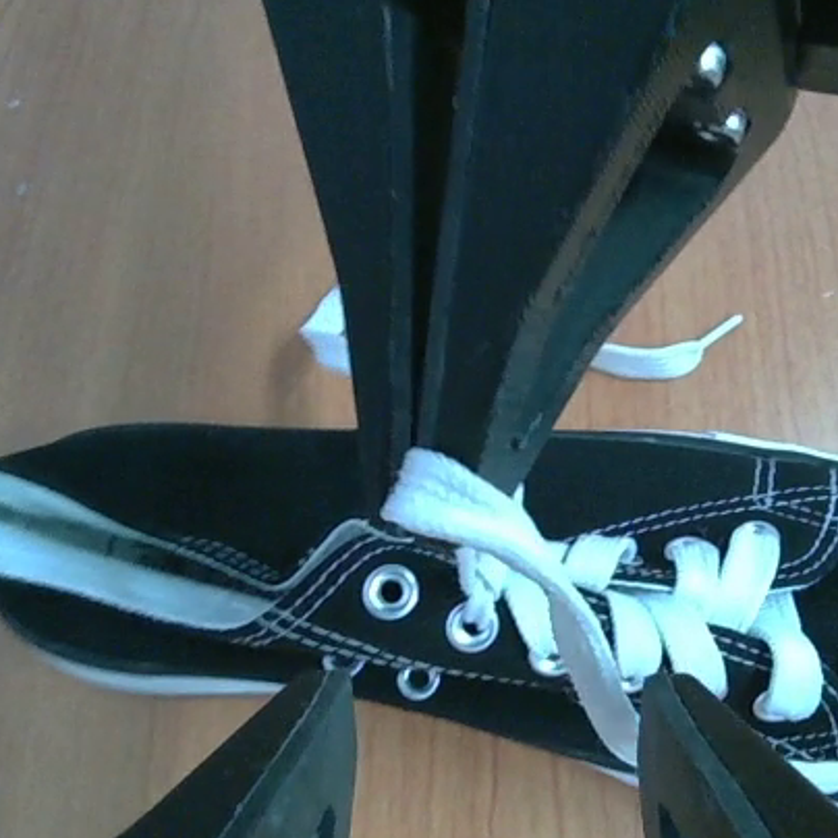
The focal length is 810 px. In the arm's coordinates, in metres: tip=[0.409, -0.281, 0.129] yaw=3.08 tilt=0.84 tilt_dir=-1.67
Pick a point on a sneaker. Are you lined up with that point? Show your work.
Sneaker: pixel (191, 492)
Where the gripper would land if lowered straight down: (482, 754)
Error right in the image ≈ -0.067 m
Error up in the image ≈ 0.054 m
Image right, in the arm's axes = (cos(yaw), sin(yaw)) = (cos(3.08), sin(3.08)) = (-0.998, 0.062)
Image up, in the arm's axes = (-sin(yaw), cos(yaw)) = (-0.062, -0.998)
Move = error right * image right + error up * image up = -0.067 * (-0.998, 0.062) + 0.054 * (-0.062, -0.998) = (0.064, -0.058) m
Goal = tip + move = (0.409, -0.281) + (0.064, -0.058) = (0.473, -0.339) m
Length of the move = sqrt(0.064^2 + (-0.058)^2) = 0.086 m
Lined up (within 0.02 m)? 0.086 >= 0.02, so no
